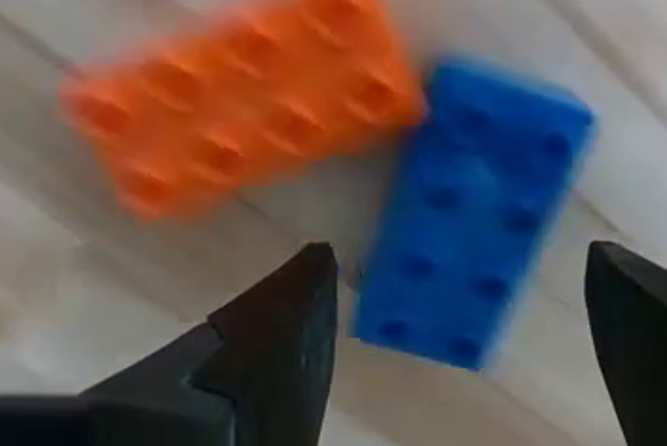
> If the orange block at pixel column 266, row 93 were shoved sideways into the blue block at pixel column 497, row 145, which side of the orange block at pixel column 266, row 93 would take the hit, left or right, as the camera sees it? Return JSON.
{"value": "right"}
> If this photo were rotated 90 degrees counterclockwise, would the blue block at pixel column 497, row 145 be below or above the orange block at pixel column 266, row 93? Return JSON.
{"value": "above"}
